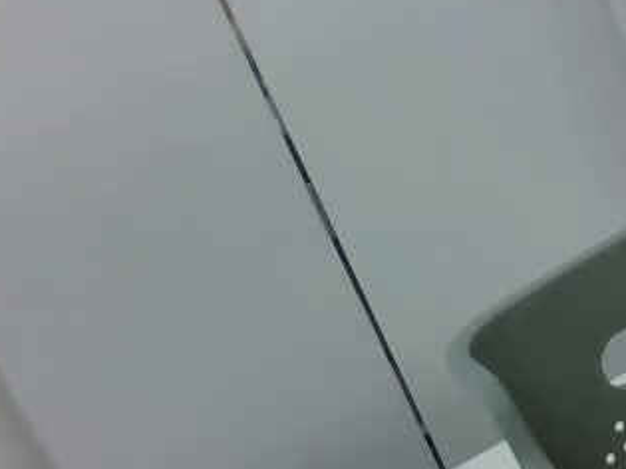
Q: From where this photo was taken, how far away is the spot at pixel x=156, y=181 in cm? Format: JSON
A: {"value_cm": 79.0}
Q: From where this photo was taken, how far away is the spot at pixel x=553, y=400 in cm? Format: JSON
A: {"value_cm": 50.4}
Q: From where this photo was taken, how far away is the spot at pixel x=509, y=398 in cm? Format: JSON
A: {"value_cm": 42.1}
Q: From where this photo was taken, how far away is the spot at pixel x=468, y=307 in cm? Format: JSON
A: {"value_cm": 84.3}
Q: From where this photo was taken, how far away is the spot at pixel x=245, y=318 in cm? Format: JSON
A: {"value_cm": 81.7}
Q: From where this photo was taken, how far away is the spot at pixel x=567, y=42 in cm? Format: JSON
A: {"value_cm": 81.6}
